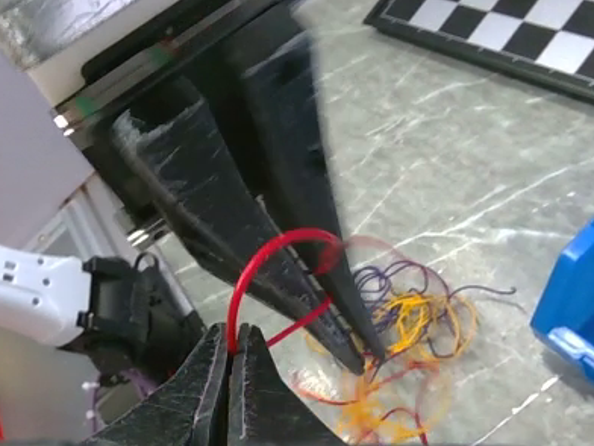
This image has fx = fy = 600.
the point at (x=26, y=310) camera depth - 17.1 in.
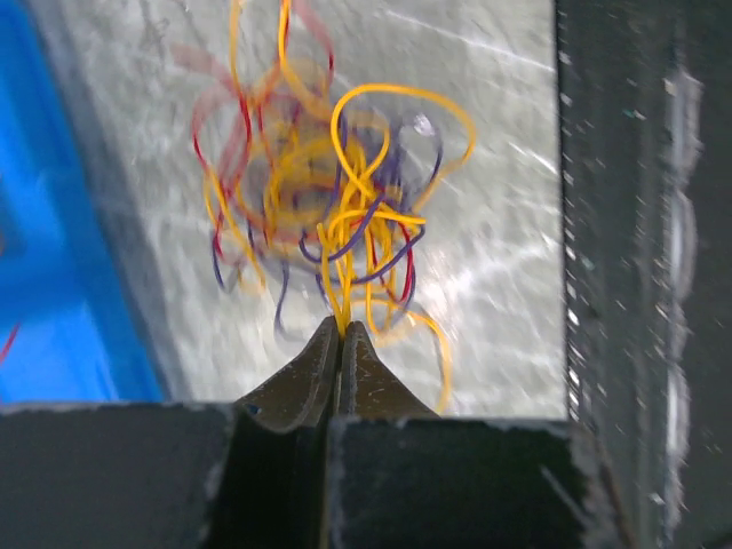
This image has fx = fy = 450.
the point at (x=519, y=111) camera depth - 9.3 in.
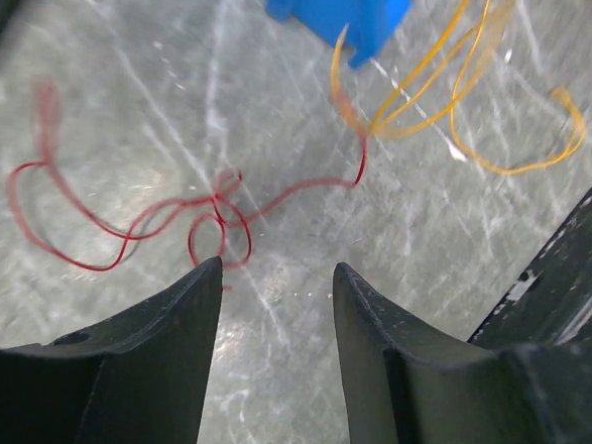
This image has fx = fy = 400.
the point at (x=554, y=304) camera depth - 13.2 in.
